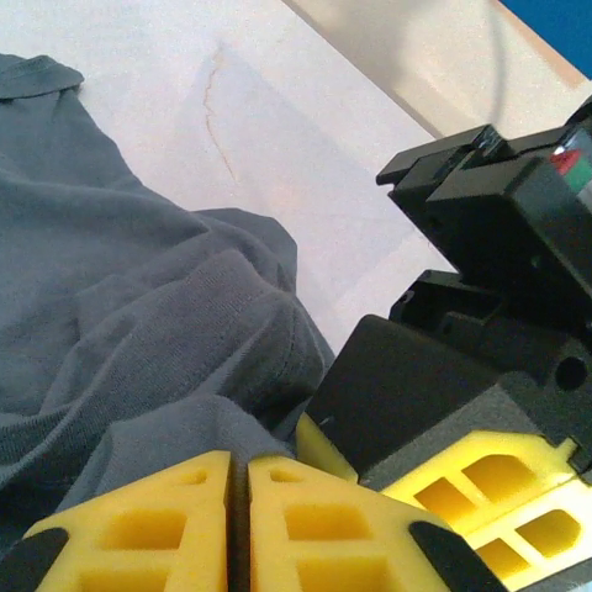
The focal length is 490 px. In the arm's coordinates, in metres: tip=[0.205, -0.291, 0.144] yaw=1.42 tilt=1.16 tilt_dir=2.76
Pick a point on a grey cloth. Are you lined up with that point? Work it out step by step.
Grey cloth: at (56, 333)
Spot straight below the gripper: (91, 569)
Gap right in the picture ≈ -0.036 m
Gap up in the picture ≈ 0.070 m
Picture right, in the arm's axes = (cos(yaw), sin(yaw)) = (cos(1.42), sin(1.42)) = (0.150, 0.989)
Picture up, in the arm's axes = (-sin(yaw), cos(yaw)) = (-0.989, 0.150)
Move = gap right * picture right + gap up * picture up = -0.036 * (0.150, 0.989) + 0.070 * (-0.989, 0.150) = (-0.075, -0.025) m
Target = tip + move = (0.205, -0.291) + (-0.075, -0.025) = (0.130, -0.316) m
Length of the move = sqrt((-0.075)^2 + (-0.025)^2) = 0.079 m
Lined up (within 0.02 m)? 0.079 >= 0.02, so no
